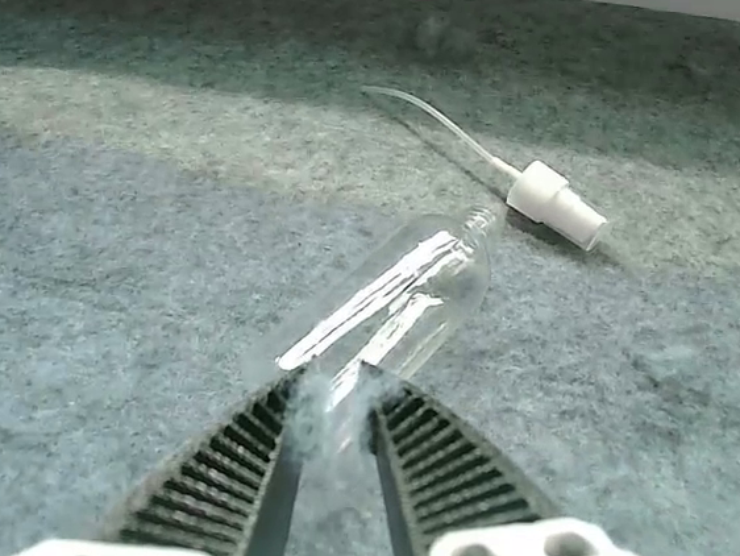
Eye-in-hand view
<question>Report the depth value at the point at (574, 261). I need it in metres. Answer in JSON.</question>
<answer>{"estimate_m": 0.261}</answer>
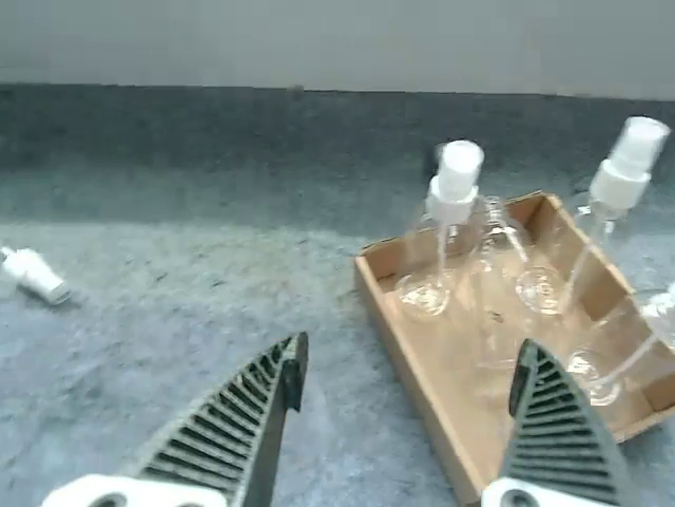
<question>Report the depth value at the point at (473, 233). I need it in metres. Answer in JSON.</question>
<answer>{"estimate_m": 0.316}</answer>
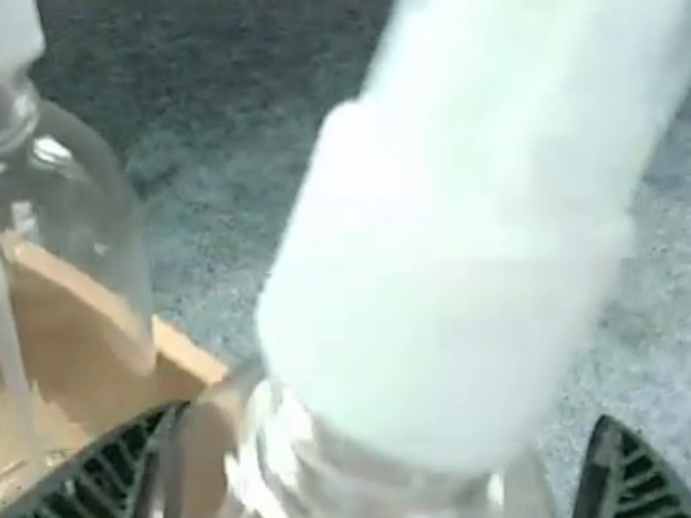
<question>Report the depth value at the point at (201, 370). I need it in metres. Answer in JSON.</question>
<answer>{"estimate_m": 0.154}</answer>
